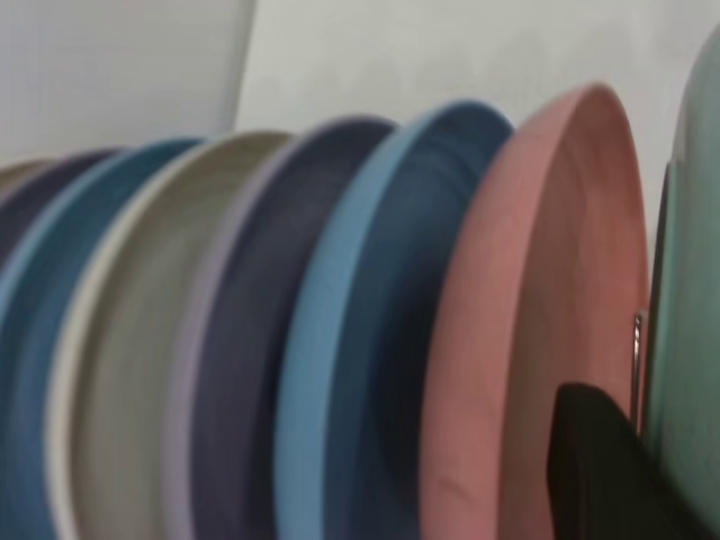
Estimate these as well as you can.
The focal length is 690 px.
Give the depth of pixel x=577, y=98 relative to the camera. Use mm. No need to be exact. Write numbers in words.
one hundred eighty millimetres

What's the depth to pixel x=78, y=83 (mm)? No need to be exact. Write numbers in words.
three hundred sixty millimetres

From the camera's point of view, is pixel x=99, y=455 more than 380 millimetres away?
no

Could you estimate how far pixel x=285, y=410 is from the camera (mm)? No need to be exact. Write numbers in words.
one hundred fifty-two millimetres

Between pixel x=176, y=449 and pixel x=99, y=455, how far is it (mm)? No need to be exact. Write numbers in words.
forty-one millimetres

